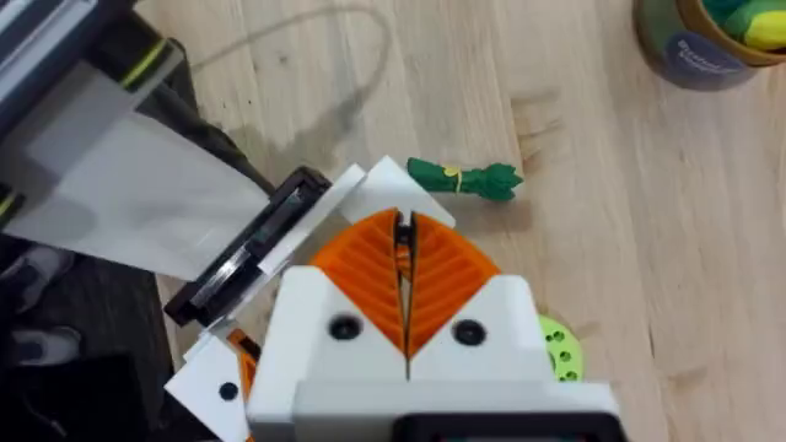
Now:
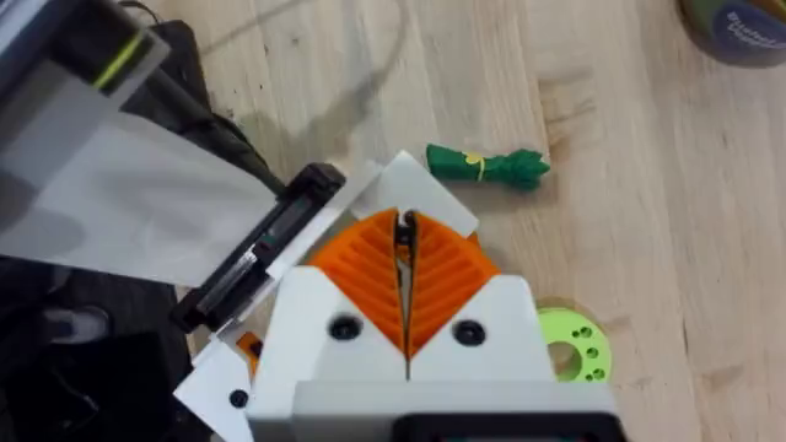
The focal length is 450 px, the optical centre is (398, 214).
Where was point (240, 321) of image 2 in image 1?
[229, 318]
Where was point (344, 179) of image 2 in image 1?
[330, 184]
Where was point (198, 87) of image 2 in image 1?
[188, 101]
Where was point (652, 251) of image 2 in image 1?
[619, 259]
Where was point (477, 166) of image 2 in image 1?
[455, 178]
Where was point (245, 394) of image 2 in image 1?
[235, 387]
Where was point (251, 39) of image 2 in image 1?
[240, 57]
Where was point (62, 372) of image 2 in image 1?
[28, 396]
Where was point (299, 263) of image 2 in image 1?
[293, 263]
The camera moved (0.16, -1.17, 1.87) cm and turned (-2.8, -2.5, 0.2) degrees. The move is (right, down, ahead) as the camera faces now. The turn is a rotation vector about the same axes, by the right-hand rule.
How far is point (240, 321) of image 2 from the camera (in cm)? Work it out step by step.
Match in image 1: (229, 318)
Lens distortion: small
Corrected for the turn = (229, 318) rotated by (2.8, 2.5, -0.2) degrees = (253, 294)
Shift in y = 294 - 321 = -27 px
Pixels from centre = 294 - 214 = 80 px
Depth = (focal length · move down - pixels from centre · move ahead) / shift = (450 · (-1.17) - 80 · 1.87) / (-27) = (-526.5 - 149.6) / (-27) = -676.1 / (-27) = 25.0 cm
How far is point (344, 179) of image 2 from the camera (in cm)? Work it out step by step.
Match in image 1: (330, 184)
Lens distortion: small
Corrected for the turn = (330, 184) rotated by (2.8, 2.5, -0.2) degrees = (350, 162)
Shift in y = 162 - 179 = -17 px
Pixels from centre = 162 - 214 = -52 px
Depth = (focal length · move down - pixels from centre · move ahead) / shift = (450 · (-1.17) - (-52) · 1.87) / (-17) = (-526.5 - (-97.24)) / (-17) = -429.26 / (-17) = 25.3 cm
